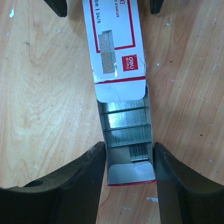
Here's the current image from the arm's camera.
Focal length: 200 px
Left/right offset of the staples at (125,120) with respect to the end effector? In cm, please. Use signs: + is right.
-0.3
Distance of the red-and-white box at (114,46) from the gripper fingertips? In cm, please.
7.2
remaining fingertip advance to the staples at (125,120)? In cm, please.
1.2
